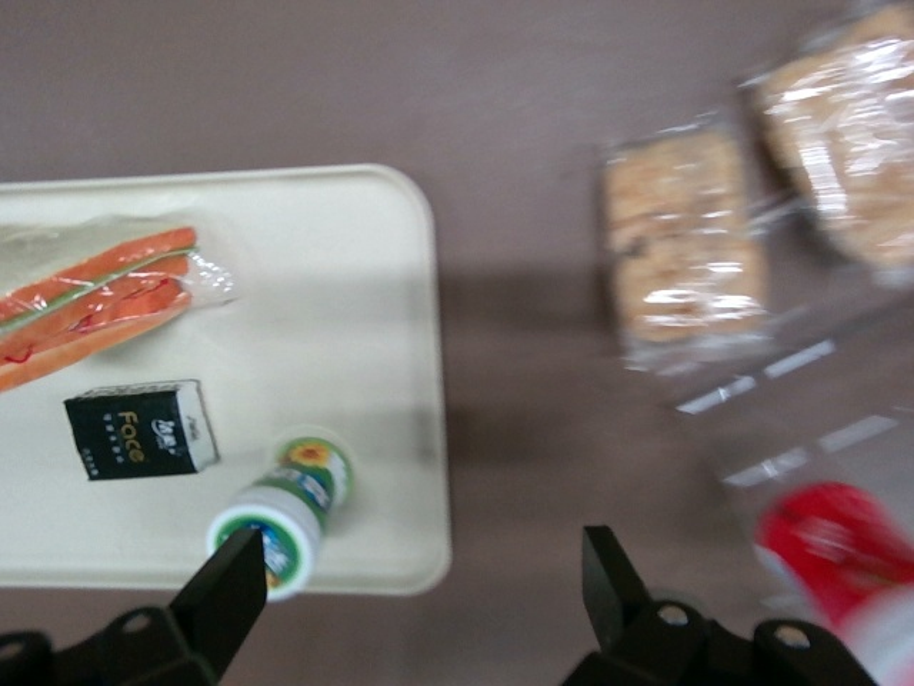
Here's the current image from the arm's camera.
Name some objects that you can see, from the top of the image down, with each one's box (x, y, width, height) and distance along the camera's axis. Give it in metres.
- clear plastic bag: [750, 3, 164, 283]; 0.248 m
- clear plastic bag: [603, 121, 164, 251]; 0.253 m
- white tray: [0, 166, 450, 429]; 0.326 m
- clear plastic bag: [0, 217, 237, 175]; 0.258 m
- clear plastic bag: [677, 296, 237, 389]; 0.322 m
- black small box: [64, 380, 153, 100]; 0.320 m
- white green bottle: [207, 427, 144, 173]; 0.277 m

